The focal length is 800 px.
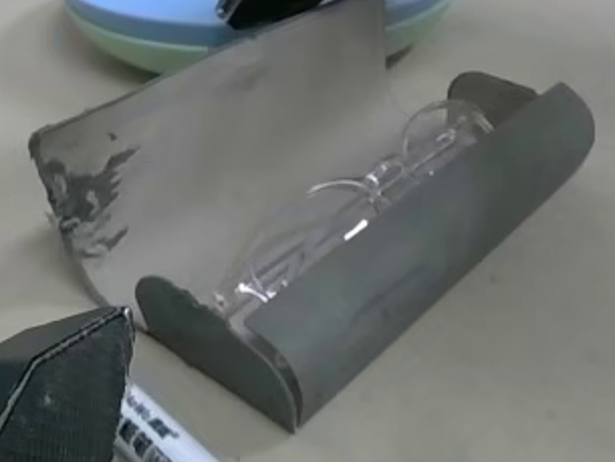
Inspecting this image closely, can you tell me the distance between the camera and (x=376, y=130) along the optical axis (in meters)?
0.287

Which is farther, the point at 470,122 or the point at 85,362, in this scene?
the point at 470,122

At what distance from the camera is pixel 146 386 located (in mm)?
198

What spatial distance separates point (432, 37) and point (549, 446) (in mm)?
230

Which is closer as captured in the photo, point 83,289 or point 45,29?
point 83,289

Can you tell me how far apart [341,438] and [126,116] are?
10.1 cm

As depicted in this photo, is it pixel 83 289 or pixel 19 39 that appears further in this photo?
pixel 19 39

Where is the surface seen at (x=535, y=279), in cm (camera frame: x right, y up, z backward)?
(6.6, -1.4, -22.5)

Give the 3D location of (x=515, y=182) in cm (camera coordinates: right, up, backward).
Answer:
(6.0, 1.4, -22.8)

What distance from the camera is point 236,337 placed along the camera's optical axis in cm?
17.6

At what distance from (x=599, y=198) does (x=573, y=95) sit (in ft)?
0.113

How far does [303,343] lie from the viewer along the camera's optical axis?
0.565 ft

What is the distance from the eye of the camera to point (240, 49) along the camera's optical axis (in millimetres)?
238

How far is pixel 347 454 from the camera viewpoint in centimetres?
17.8

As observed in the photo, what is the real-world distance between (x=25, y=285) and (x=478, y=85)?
6.30 inches

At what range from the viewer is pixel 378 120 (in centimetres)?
29.0

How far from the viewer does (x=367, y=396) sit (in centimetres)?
19.2

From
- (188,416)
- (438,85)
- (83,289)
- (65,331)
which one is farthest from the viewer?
(438,85)

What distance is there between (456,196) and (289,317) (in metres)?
0.065

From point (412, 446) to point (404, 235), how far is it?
0.052 meters

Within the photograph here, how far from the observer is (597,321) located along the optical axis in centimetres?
21.0

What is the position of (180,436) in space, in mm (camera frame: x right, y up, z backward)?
(-26, -44, -168)

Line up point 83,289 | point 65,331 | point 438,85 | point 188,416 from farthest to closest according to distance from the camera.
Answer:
point 438,85
point 83,289
point 188,416
point 65,331
